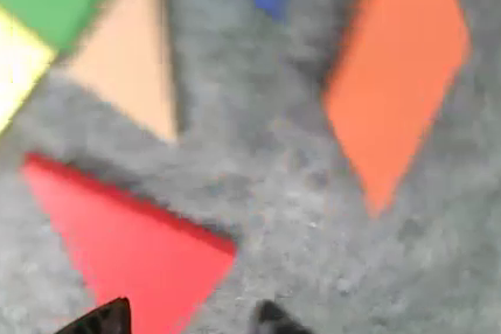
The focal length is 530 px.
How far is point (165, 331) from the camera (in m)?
0.19
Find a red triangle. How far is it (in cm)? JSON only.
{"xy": [132, 251], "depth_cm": 16.5}
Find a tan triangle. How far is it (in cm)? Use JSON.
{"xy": [132, 62], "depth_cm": 12.9}
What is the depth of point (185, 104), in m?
0.14
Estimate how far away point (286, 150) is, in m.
0.15
